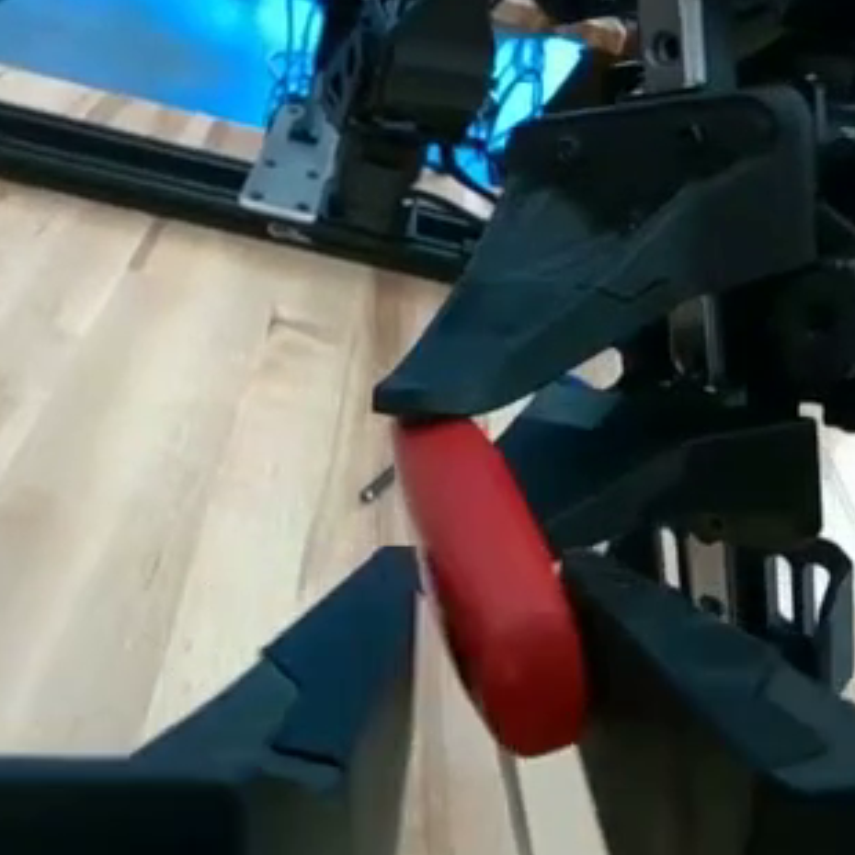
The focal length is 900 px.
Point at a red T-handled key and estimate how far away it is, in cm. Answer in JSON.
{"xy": [484, 547], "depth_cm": 10.1}
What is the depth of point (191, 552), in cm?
37.5
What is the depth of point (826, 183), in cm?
16.4
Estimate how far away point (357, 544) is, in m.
0.402
